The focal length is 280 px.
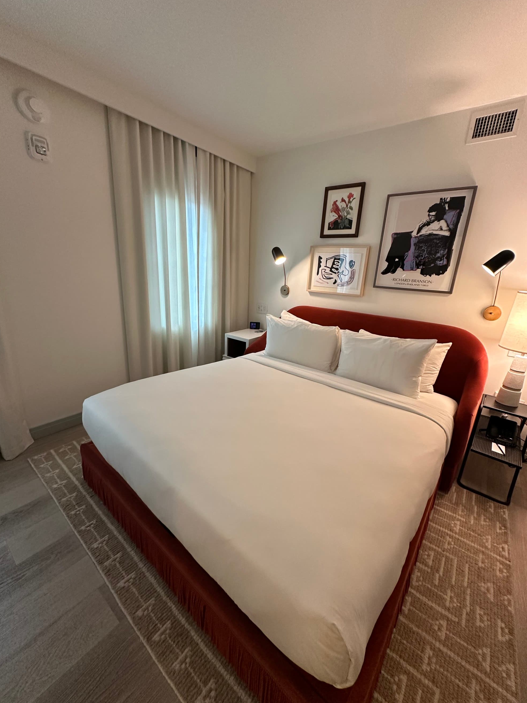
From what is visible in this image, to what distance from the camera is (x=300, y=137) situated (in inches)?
105

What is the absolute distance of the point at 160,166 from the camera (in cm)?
250

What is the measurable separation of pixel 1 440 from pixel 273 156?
359 centimetres

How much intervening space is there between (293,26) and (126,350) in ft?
8.38

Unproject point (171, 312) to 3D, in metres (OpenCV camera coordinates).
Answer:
(-0.95, -0.40, 2.89)

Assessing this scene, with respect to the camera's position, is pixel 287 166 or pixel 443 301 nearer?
pixel 443 301

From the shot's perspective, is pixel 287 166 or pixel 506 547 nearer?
pixel 506 547

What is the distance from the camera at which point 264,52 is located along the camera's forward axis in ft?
5.48

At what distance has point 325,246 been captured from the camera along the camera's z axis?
113 inches

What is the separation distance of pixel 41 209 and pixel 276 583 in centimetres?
262

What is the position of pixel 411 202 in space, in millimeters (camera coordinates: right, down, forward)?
(1240, -1249, 2356)

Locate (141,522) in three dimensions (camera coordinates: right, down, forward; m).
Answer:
(-0.56, 0.79, 1.29)

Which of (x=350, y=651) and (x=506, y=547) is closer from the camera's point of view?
(x=350, y=651)

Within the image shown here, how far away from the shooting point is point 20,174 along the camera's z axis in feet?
6.20

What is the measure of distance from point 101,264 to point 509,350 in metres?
3.29

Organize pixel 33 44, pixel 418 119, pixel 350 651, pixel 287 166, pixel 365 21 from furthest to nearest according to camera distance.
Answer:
pixel 287 166 > pixel 418 119 > pixel 33 44 > pixel 365 21 > pixel 350 651

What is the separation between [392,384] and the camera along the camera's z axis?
6.71 ft

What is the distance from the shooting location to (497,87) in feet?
6.00

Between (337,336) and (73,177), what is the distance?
2416 mm

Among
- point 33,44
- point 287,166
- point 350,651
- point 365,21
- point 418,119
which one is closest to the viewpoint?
point 350,651

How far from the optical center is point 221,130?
2.65m

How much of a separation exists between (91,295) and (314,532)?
2.41m

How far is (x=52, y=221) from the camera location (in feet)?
6.78
